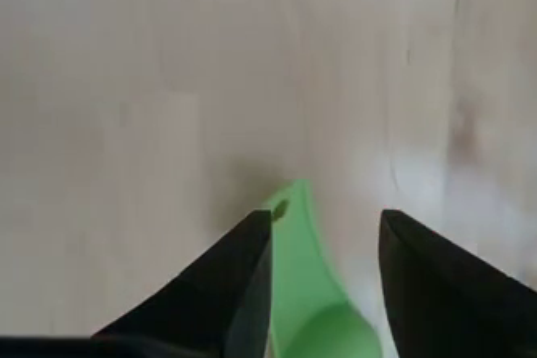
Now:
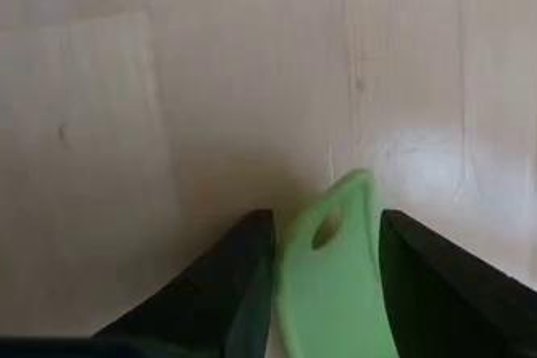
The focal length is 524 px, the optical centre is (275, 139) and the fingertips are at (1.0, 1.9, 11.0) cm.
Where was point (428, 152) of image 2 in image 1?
[357, 164]
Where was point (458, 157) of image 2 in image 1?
[381, 169]
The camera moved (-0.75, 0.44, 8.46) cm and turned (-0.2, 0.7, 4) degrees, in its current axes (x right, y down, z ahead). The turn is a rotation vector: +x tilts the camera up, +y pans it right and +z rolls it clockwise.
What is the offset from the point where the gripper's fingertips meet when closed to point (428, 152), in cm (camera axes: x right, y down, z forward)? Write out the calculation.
In image 1: (357, 164)
Lens distortion: small
Corrected for the turn = (357, 164) rotated by (0.2, -0.7, -4) degrees = (352, 157)
Disparity in x = 352 - 428 = -76 px
Pixels from centre = 352 - 275 = 77 px
Depth = (focal length * move right - pixels from centre * move ahead) / disparity = (524 * (-0.75) - 77 * 8.46) / (-76) = (-393 - 651.42) / (-76) = -1044.42 / (-76) = 13.7 cm
Right of the camera = (x - centre x) * depth / focal length = (428 - 275) * 13.7 / 524 = 4.0 cm
Down from the camera = (y - centre y) * depth / focal length = (152 - 139) * 13.7 / 524 = 0.3 cm
From the fingertips = (right, down, depth) - fingertips = (4.0, 0.3, 13.7) - (1.0, 1.9, 11.0) = (3.0, -1.6, 2.7) cm
Between the fingers? no
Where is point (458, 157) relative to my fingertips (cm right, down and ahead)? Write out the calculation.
In image 1: (381, 169)
Lens distortion: small
Corrected for the turn = (381, 169) rotated by (0.2, -0.7, -4) degrees = (376, 160)
Disparity in x = 376 - 458 = -82 px
Pixels from centre = 376 - 275 = 101 px
Depth = (focal length * move right - pixels from centre * move ahead) / disparity = (524 * (-0.75) - 101 * 8.46) / (-82) = (-393 - 854.46) / (-82) = -1247.46 / (-82) = 15.2 cm
Right of the camera = (x - centre x) * depth / focal length = (458 - 275) * 15.2 / 524 = 5.3 cm
Down from the camera = (y - centre y) * depth / focal length = (157 - 139) * 15.2 / 524 = 0.5 cm
From the fingertips = (right, down, depth) - fingertips = (5.3, 0.5, 15.2) - (1.0, 1.9, 11.0) = (4.3, -1.4, 4.2) cm
Between the fingers? no
